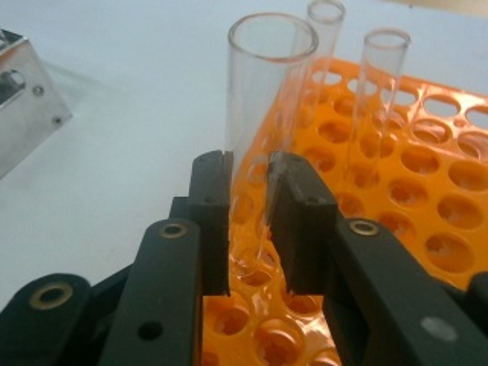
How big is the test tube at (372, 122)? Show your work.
Physical size ≈ 7.2 cm
Edges: (360, 190), (389, 29)
Size in the image = sqrt((389 - 360)^2 + (190 - 29)^2) = 164 px
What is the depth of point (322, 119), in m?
0.188
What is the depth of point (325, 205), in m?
0.076
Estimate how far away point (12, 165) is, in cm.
25.5
